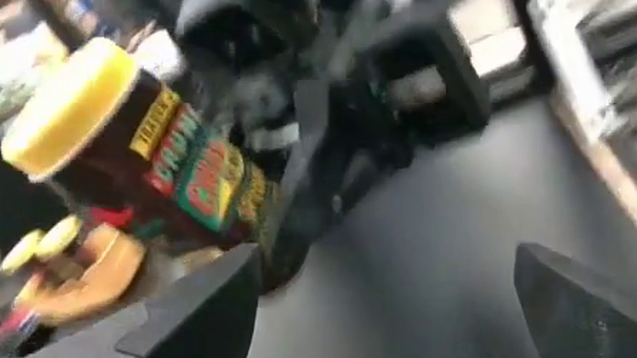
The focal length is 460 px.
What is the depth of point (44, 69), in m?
2.758
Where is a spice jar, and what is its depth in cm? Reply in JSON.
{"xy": [107, 134], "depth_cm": 13.1}
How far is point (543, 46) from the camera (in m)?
0.471
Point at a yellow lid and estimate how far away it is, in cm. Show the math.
Position in the image: (79, 97)
Edges: (15, 167), (121, 49)
Apparent span = √((121 − 15)² + (167 − 49)²) = 159 px
Physical span ≈ 4.6 cm
Depth = focal length × physical span / apparent span = 460 × 4.6 / 159 = 13.3 cm
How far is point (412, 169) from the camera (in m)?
0.519
